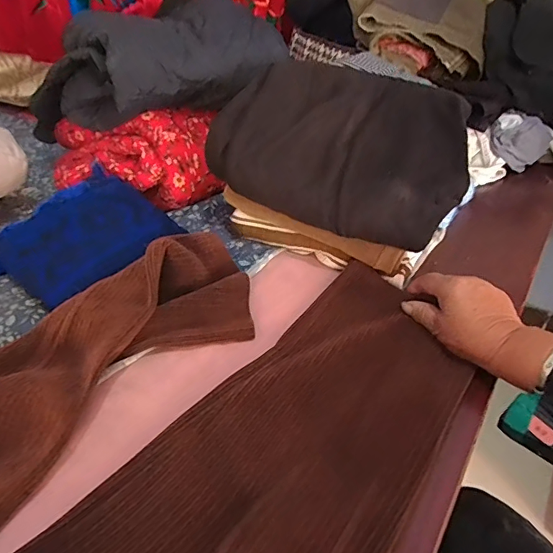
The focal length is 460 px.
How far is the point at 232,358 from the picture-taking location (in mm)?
443

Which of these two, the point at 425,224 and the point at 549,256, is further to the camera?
the point at 549,256

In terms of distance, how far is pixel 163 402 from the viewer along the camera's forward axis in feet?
1.336

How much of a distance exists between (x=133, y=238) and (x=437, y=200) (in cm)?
33.5

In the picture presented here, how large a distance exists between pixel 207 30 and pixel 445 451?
584 mm

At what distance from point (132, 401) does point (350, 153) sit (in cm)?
32.9

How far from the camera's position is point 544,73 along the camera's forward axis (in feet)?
2.690

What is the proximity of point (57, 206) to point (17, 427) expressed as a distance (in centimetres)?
30.6

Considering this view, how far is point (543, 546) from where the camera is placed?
47.4 centimetres

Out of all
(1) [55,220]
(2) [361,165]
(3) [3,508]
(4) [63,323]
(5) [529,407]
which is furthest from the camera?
(1) [55,220]

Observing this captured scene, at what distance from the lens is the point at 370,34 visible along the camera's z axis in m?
0.904

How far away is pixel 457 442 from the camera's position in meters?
0.378

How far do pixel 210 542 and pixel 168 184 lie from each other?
1.502ft

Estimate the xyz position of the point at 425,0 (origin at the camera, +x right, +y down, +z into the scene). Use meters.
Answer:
(0.296, -0.546, 0.920)

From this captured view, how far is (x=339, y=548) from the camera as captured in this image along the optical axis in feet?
1.017

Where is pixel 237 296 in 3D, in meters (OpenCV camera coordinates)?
(-0.041, 0.021, 0.487)

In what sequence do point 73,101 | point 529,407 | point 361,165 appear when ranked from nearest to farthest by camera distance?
point 529,407, point 361,165, point 73,101

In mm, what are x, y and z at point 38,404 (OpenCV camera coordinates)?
(-182, 98, 355)

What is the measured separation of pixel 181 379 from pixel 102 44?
16.68 inches

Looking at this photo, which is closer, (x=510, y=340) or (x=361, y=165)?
(x=510, y=340)

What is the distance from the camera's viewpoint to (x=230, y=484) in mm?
346

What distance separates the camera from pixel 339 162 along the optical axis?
49.1cm

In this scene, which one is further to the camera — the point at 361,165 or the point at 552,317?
the point at 552,317
